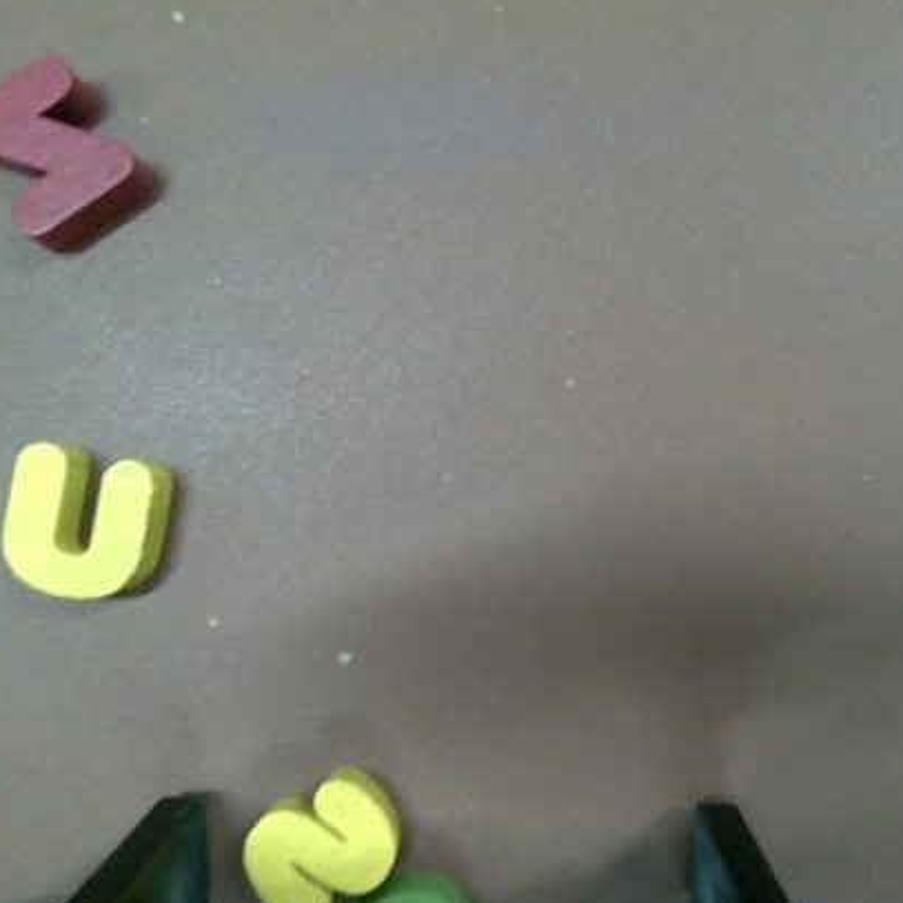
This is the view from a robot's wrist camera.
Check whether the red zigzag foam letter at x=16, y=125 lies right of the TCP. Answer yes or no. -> No.
